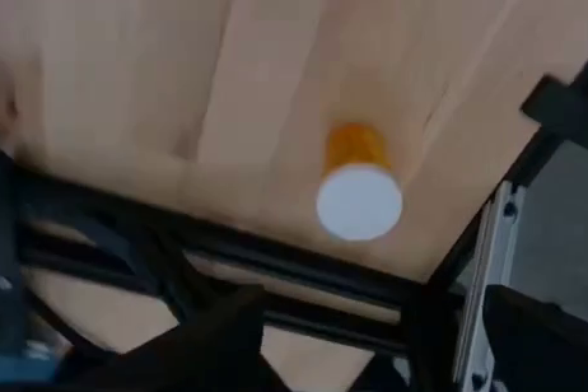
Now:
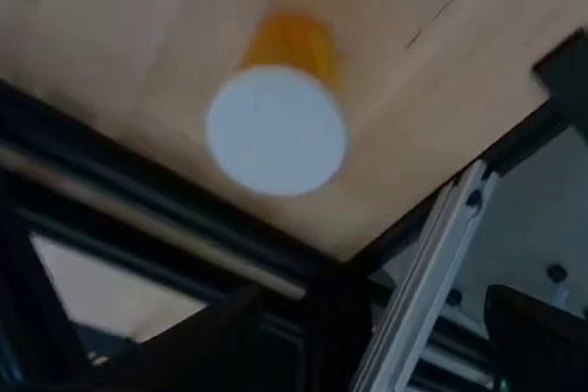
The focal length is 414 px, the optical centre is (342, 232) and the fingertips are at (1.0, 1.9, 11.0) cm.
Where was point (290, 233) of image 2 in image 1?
[379, 269]
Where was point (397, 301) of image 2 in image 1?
[470, 302]
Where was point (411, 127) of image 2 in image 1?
[446, 172]
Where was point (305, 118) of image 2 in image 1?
[373, 190]
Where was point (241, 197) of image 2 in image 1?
[338, 249]
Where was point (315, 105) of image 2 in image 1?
[375, 182]
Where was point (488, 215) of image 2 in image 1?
[528, 220]
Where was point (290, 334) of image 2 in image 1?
[398, 351]
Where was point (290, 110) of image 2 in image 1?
[363, 188]
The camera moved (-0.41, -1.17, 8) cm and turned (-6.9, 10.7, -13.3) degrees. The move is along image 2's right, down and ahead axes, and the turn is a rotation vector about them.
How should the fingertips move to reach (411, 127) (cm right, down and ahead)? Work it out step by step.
In image 1: (446, 172)
Lens distortion: small
Corrected for the turn = (446, 172) rotated by (6.9, -10.7, 13.3) degrees = (385, 140)
Shift in x = 385 - 411 = -26 px
Pixels from centre = 385 - 342 = 43 px
Depth = (focal length × move right - pixels from centre × move ahead) / shift = (414 × (-0.41) - 43 × 8) / (-26) = (-169.74 - 344) / (-26) = -513.74 / (-26) = 19.8 cm
Right of the camera = (x - centre x) × depth / focal length = (411 - 342) × 19.8 / 414 = 3.3 cm
Down from the camera = (y - centre y) × depth / focal length = (127 - 232) × 19.8 / 414 = -5.0 cm
From the fingertips = (right, down, depth) - fingertips = (3.3, -5.0, 19.8) - (1.0, 1.9, 11.0) = (2.3, -6.9, 8.8) cm
Is that point where the fingertips would close? no
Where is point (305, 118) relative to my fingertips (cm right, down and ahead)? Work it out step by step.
In image 1: (373, 190)
Lens distortion: small
Corrected for the turn = (373, 190) rotated by (6.9, -10.7, 13.3) degrees = (311, 138)
Shift in y = 138 - 118 = 20 px
Pixels from centre = 138 - 232 = -94 px
Depth = (focal length × move down - pixels from centre × move ahead) / shift = (414 × (-1.17) - (-94) × 8) / 20 = (-484.38 - (-752)) / 20 = 267.62 / 20 = 13.4 cm
Right of the camera = (x - centre x) × depth / focal length = (305 - 342) × 13.4 / 414 = -1.2 cm
Down from the camera = (y - centre y) × depth / focal length = (118 - 232) × 13.4 / 414 = -3.7 cm
From the fingertips = (right, down, depth) - fingertips = (-1.2, -3.7, 13.4) - (1.0, 1.9, 11.0) = (-2.2, -5.6, 2.4) cm
Is that point where the fingertips would close? no
